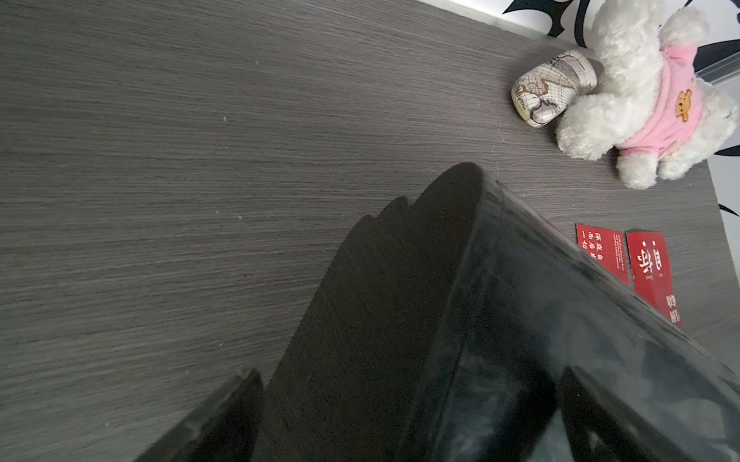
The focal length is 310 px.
the camera and point column 112, row 339 more than 20 in apart? Yes or no? -> No.
Next, the distance between point column 380, row 83 and point column 622, row 214. Answer in inches. -> Roughly 15.6 in.
Can you tell how far point column 622, row 214 is from the camera in inches? -> Roughly 16.5 in.
What's the depth of point column 592, row 69 in this frame in inches? -> Roughly 14.7 in.
Please report the distance between the lens and point column 659, row 90. Answer in inches. -> Roughly 13.9 in.
Please report the distance between the lens and point column 380, row 83. Answer in inches. -> Roughly 12.3 in.
